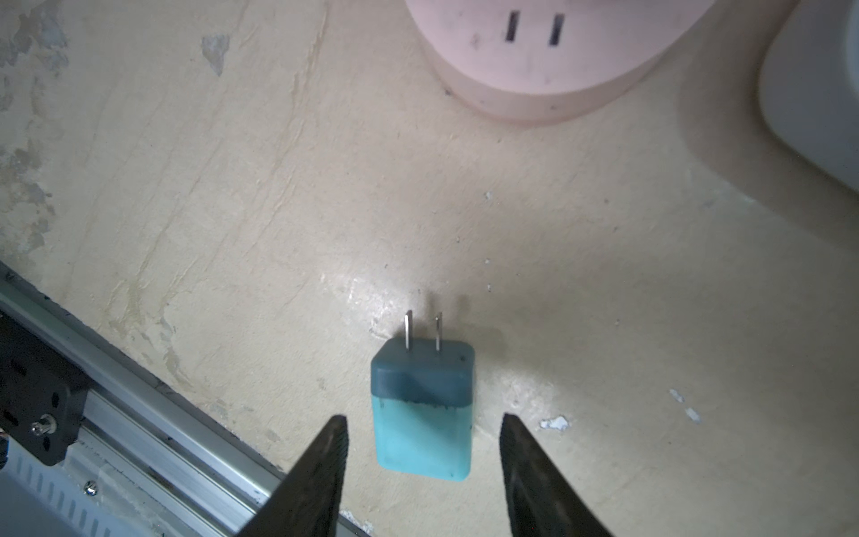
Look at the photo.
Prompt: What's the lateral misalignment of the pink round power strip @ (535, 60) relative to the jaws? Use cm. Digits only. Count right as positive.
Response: 3

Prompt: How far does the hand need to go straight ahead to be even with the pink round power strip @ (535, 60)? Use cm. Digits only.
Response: 4

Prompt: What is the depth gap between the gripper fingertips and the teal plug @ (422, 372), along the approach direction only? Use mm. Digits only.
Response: 24

